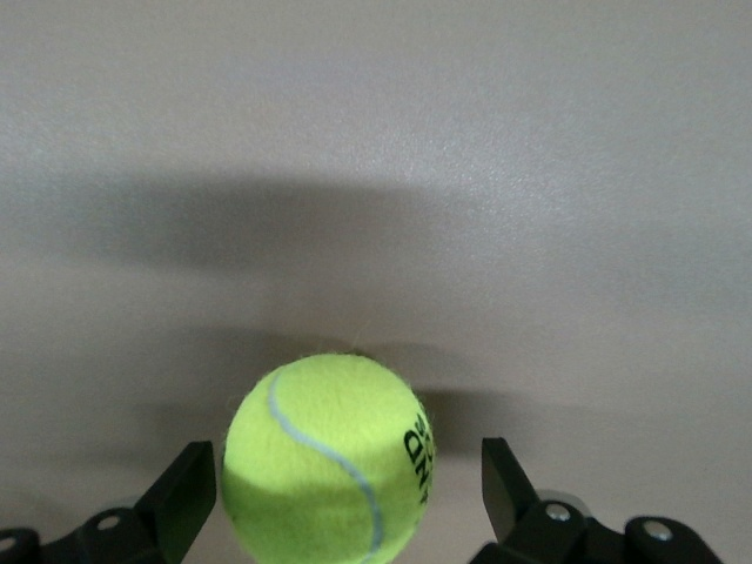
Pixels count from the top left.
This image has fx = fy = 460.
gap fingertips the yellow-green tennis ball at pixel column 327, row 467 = 0.047 m
